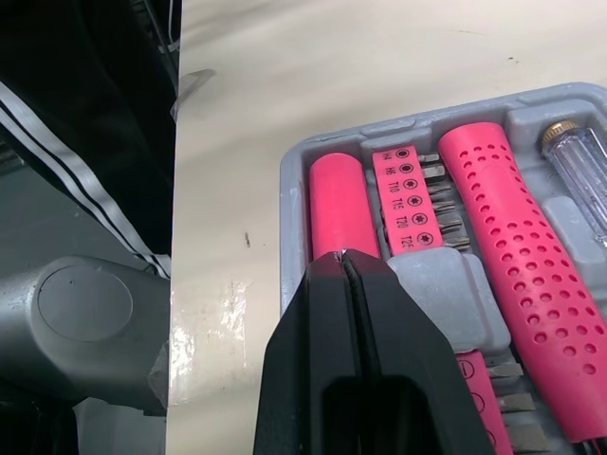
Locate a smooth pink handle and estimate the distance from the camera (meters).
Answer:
[340,214], 0.121 meters

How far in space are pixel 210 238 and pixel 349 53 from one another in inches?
4.98

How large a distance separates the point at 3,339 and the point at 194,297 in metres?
0.163

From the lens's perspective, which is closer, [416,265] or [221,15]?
[416,265]

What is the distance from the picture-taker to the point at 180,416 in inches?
4.38

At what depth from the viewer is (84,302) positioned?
230 millimetres

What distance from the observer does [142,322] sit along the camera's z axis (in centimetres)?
23.7

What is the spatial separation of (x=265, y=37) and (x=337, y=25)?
47mm

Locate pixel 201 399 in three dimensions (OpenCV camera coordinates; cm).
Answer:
(-3.2, 5.1, 11.2)

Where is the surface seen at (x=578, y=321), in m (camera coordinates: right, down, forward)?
(0.068, 0.022, 0.093)

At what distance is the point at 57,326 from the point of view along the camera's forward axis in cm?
21.9

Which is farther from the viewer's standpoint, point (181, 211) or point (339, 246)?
point (181, 211)

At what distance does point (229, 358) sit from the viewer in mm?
117

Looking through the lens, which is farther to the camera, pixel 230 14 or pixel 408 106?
pixel 230 14

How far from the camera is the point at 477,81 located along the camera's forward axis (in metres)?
0.159

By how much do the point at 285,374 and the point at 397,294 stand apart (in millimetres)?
28

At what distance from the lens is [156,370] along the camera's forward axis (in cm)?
12.0

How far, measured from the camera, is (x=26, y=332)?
214 mm
